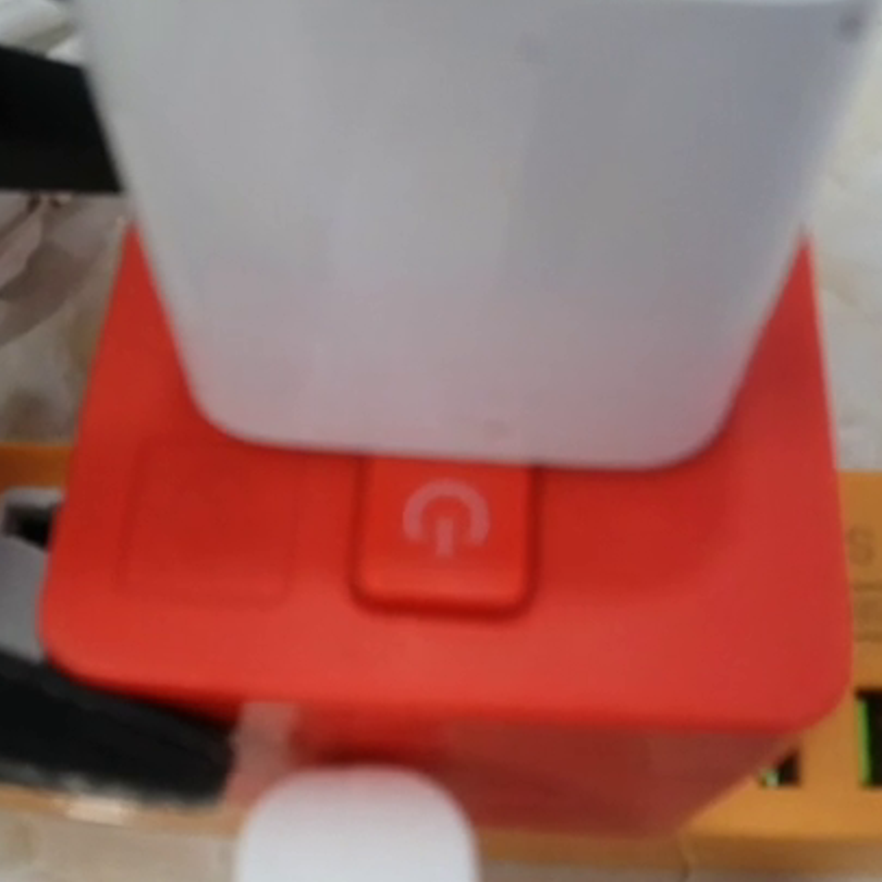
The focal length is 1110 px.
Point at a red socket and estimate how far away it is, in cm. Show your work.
Location: (632, 578)
Endpoints: (59, 527), (841, 547)
Size in pixels = √((841 − 59)² + (547 − 527)²) = 782 px
True size ≈ 5.6 cm
Depth = focal length × true size / size in pixels = 1110 × 5.6 / 782 = 7.9 cm
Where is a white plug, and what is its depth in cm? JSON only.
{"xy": [480, 186], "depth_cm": 5.6}
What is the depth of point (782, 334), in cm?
8.1
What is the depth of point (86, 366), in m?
0.204
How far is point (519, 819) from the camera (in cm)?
10.3
